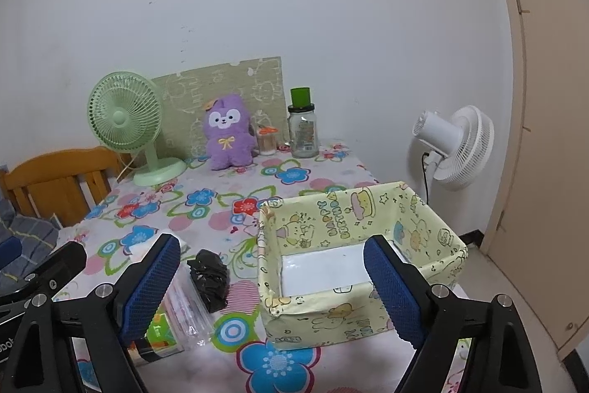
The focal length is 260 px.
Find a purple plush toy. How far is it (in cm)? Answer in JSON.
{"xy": [230, 144], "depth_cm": 67.5}
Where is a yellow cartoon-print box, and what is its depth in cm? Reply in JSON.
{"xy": [320, 221], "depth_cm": 31.8}
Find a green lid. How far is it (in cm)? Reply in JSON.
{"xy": [299, 94], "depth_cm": 63.7}
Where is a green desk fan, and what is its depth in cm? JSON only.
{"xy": [124, 107], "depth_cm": 53.1}
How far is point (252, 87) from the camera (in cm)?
75.1
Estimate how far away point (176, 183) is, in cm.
64.5
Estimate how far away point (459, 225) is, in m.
1.019
